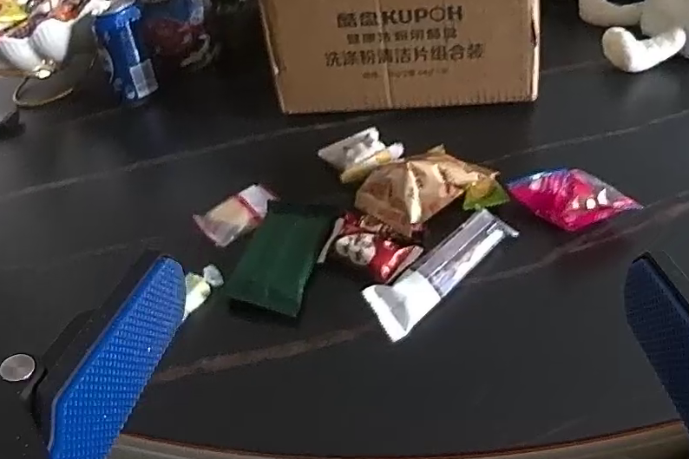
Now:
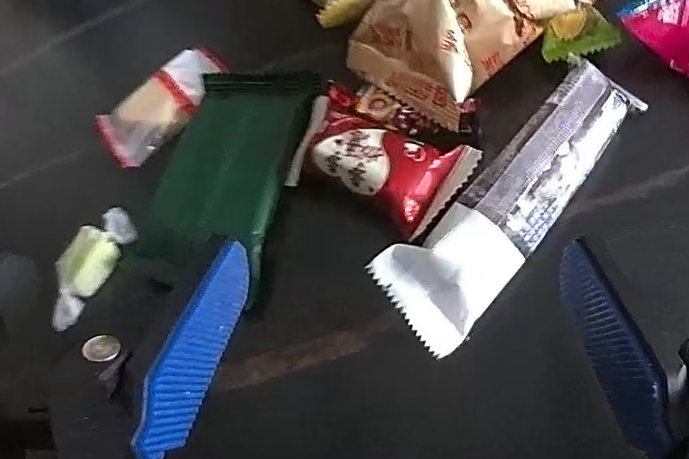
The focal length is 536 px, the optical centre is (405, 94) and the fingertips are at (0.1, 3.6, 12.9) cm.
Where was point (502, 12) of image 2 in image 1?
[439, 180]
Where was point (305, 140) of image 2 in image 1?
[330, 239]
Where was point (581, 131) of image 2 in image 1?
[475, 241]
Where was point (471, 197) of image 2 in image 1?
[415, 267]
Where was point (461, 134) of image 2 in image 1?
[413, 240]
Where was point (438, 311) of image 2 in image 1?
[394, 318]
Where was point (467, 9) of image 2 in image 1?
[421, 177]
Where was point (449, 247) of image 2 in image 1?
[401, 286]
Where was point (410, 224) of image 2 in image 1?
[383, 279]
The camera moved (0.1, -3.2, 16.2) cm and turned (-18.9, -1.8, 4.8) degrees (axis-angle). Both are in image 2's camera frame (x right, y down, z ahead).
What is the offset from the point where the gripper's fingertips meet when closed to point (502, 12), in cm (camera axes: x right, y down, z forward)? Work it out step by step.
Same point in image 1: (439, 180)
Lens distortion: small
Corrected for the turn = (439, 180) rotated by (18.9, 1.8, -4.8) degrees = (456, -2)
Shift in x = 456 − 502 = -46 px
Pixels from centre = 456 − 405 = 51 px
Depth = (focal length × move right − pixels from centre × move ahead) / shift = (536 × 0.1 − 51 × 16.2) / (-46) = (53.6 − 826.2) / (-46) = -772.6 / (-46) = 16.8 cm
Right of the camera = (x − centre x) × depth / focal length = (502 − 405) × 16.8 / 536 = 3.0 cm
Down from the camera = (y − centre y) × depth / focal length = (12 − 94) × 16.8 / 536 = -2.6 cm
Offset = (right, down, depth) − fingertips = (3.0, -2.6, 16.8) − (0.1, 3.6, 12.9) = (2.9, -6.2, 3.9) cm
Between the fingers? no
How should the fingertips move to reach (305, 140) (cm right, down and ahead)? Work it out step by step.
Same point in image 1: (330, 239)
Lens distortion: too large to triangulate
Depth by eye ≈ 18.7 cm
Right of the camera = (x − centre x) × depth / focal length = (305 − 405) × 18.7 / 536 = -3.5 cm
Down from the camera = (y − centre y) × depth / focal length = (140 − 94) × 18.7 / 536 = 1.6 cm
Offset = (right, down, depth) − fingertips = (-3.5, 1.6, 18.7) − (0.1, 3.6, 12.9) = (-3.6, -2.0, 5.8) cm
Between the fingers? no
